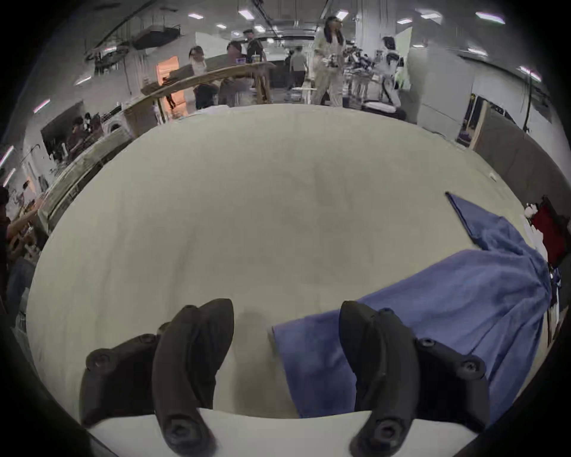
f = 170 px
Looking through the camera, the spot at pixel 348,85 is about 93 in away.
The estimated depth of the spot at pixel 341,228 from the camera is 6 in.
The range from the camera to the spot at pixel 373,119 is 19 in.
The z-distance from the camera to the spot at pixel 211,266 is 5 in.
